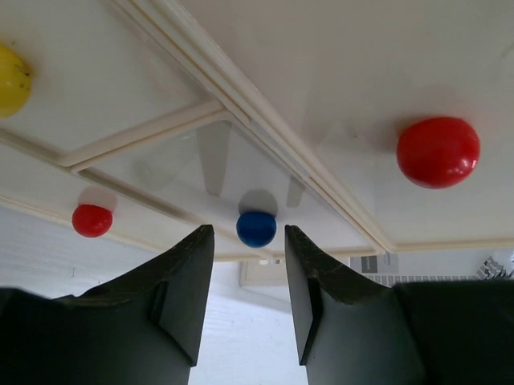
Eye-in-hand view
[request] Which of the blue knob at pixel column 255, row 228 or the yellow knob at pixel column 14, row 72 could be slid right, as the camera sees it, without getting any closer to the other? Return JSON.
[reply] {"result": "the blue knob"}
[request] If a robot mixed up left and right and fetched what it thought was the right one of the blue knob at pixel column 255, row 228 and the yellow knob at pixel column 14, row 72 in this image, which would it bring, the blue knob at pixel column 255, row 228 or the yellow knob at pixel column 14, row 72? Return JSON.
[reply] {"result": "the yellow knob"}
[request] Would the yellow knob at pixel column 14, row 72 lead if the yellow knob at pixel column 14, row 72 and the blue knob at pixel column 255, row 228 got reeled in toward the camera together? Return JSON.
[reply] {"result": "yes"}
